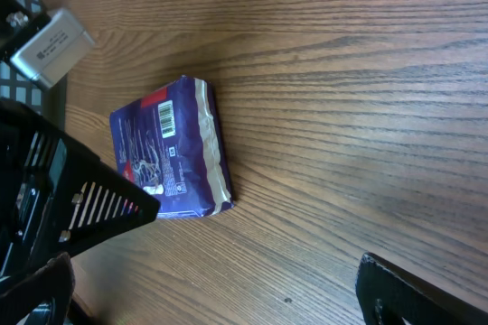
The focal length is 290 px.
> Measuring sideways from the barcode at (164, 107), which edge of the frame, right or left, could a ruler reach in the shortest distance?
Left
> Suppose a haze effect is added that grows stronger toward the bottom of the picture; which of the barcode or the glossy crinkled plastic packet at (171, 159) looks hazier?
The glossy crinkled plastic packet
